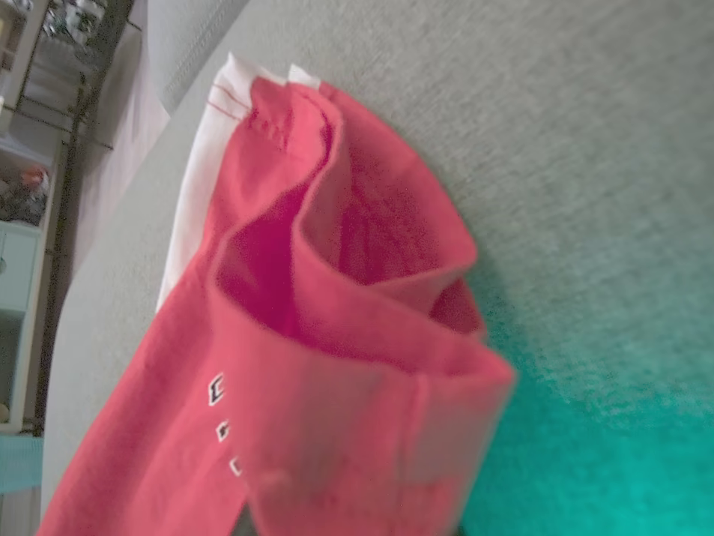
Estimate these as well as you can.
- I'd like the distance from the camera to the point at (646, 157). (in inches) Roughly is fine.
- 3 inches
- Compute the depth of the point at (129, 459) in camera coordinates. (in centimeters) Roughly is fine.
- 13 centimeters
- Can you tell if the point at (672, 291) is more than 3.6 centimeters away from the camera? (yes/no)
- yes
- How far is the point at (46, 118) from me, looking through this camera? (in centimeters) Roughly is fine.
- 192 centimeters
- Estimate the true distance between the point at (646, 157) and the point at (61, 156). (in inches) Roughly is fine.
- 105 inches
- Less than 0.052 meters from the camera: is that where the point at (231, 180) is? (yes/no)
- no
